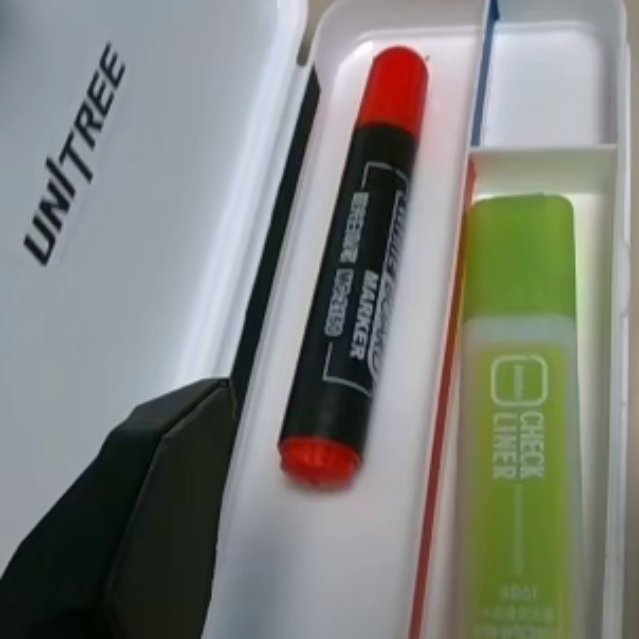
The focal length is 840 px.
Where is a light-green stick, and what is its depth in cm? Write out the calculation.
Pixel: (517, 434)
Edges: (460, 448), (578, 448)
Span in the image = 578 - 460 = 118 px
Physical span ≈ 2.3 cm
Distance = focal length * physical span / span in the image = 840 * 2.3 / 118 = 16.4 cm
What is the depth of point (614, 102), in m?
0.217
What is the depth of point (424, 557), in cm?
16.3
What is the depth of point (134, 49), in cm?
18.0
